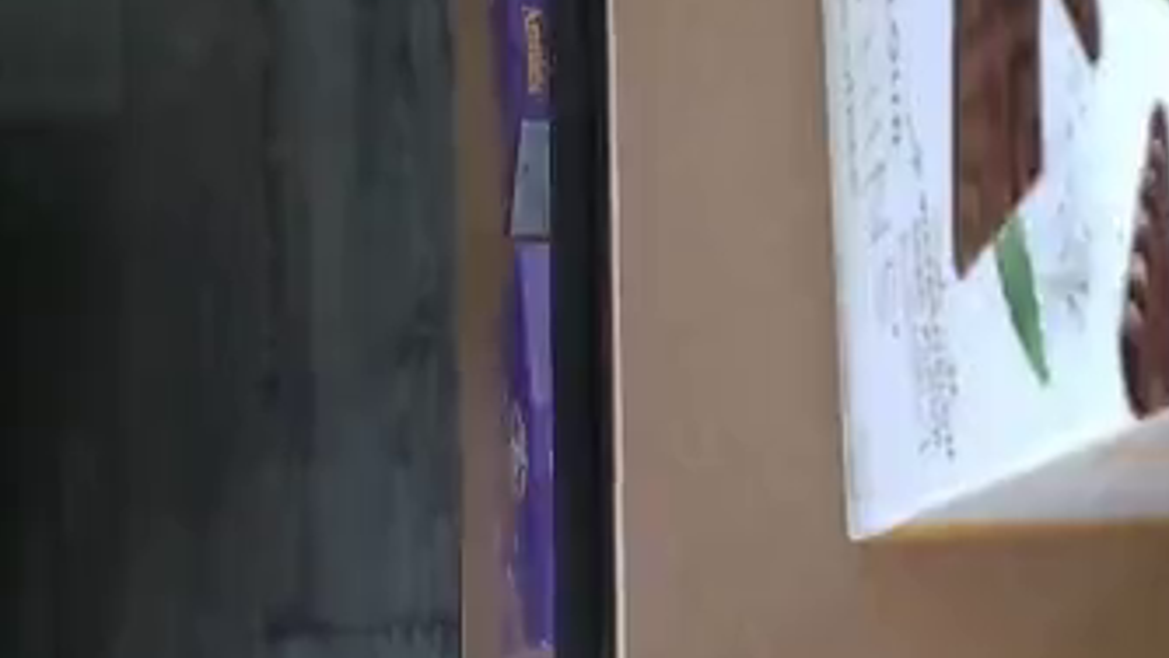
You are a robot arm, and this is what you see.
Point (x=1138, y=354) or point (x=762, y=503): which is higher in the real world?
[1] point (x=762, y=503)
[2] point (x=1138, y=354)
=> [2] point (x=1138, y=354)
